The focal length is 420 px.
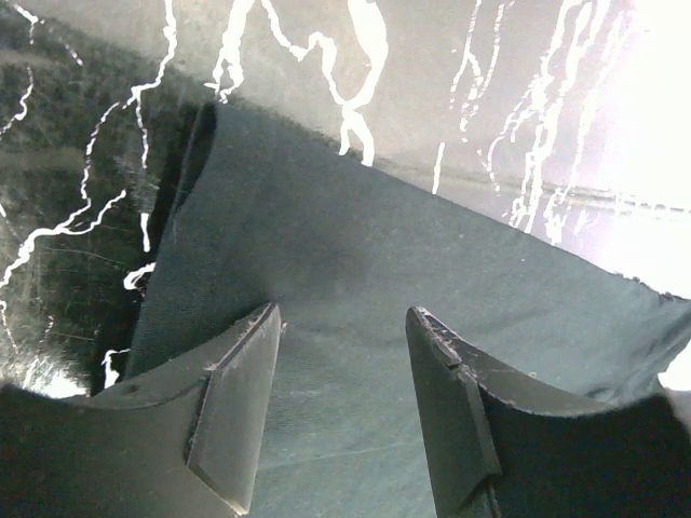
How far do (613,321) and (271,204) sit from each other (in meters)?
0.328

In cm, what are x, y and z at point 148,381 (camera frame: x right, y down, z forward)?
(-3.6, 2.2, 7.6)

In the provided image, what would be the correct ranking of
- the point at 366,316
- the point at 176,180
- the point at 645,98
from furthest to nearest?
the point at 645,98 > the point at 366,316 > the point at 176,180

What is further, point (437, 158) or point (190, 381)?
point (437, 158)

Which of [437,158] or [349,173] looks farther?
[437,158]

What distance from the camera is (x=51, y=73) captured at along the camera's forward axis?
9.9 centimetres

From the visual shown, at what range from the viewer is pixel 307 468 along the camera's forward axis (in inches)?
7.66

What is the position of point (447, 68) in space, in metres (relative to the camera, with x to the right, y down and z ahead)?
(0.042, -0.081, 0.175)

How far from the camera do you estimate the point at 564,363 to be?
317mm

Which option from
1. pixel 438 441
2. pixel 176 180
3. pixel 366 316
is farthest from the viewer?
pixel 366 316

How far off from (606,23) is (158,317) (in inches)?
11.07

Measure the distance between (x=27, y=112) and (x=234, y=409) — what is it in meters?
0.085

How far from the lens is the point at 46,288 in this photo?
111mm

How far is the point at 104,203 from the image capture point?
11.4 cm

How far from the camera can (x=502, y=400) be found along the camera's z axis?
6.6cm

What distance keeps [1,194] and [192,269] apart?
5.0 centimetres

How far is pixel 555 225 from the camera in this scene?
0.269 meters

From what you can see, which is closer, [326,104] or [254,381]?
[254,381]

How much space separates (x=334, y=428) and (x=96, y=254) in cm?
12.9

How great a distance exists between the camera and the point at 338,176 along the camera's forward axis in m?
0.150

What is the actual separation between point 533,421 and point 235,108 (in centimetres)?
11.6

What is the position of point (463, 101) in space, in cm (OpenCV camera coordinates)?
(5.2, -7.2, 18.7)

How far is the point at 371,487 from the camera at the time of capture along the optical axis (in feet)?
0.762
